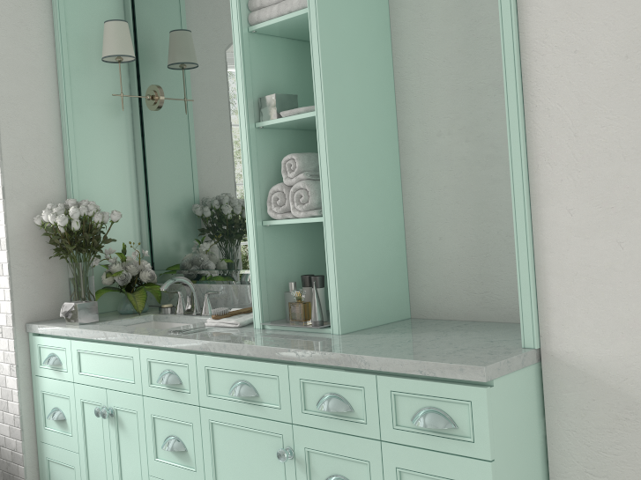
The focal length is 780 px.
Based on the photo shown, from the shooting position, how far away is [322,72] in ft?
9.66

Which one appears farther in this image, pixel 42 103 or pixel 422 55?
pixel 42 103

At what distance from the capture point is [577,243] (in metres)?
2.31

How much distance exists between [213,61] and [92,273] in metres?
1.29

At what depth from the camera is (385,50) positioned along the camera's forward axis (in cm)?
322

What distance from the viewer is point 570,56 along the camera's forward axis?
7.49ft

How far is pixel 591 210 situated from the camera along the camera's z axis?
7.46ft

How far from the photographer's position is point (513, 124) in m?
2.41

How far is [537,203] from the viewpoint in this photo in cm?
239

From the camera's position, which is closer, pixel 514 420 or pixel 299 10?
pixel 514 420

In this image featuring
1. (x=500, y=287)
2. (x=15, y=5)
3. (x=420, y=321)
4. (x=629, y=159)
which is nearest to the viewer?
(x=629, y=159)

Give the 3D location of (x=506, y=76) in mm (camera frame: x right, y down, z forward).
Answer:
(577, -508, 2409)

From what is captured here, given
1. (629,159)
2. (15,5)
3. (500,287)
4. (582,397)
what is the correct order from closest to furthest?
(629,159), (582,397), (500,287), (15,5)

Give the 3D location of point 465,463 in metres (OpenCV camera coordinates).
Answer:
(0.42, 0.65, 2.28)

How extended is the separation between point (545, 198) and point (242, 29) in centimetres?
154

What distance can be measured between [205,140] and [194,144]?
0.10m

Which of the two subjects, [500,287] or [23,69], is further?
[23,69]

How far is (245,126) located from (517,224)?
1.32 metres

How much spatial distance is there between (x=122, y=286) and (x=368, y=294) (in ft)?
5.53

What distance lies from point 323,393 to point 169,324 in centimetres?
163

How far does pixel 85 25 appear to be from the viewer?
4.39 metres

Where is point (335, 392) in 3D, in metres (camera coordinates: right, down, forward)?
(0.05, 0.51, 2.63)

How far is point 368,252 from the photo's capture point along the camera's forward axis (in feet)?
10.2
